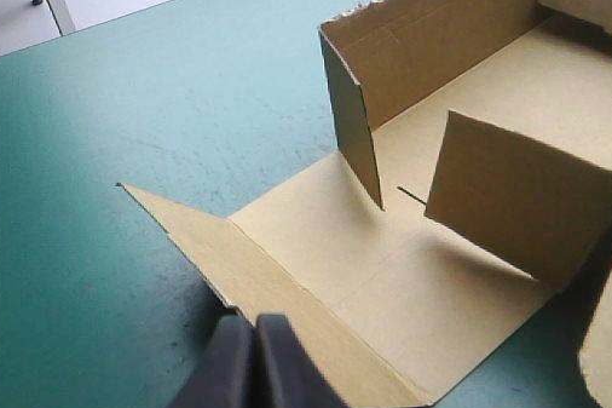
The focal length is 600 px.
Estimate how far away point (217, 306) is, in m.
0.359
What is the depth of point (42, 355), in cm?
34.8
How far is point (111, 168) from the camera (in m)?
0.468
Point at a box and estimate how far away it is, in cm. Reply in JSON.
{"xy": [483, 171], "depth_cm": 31.3}
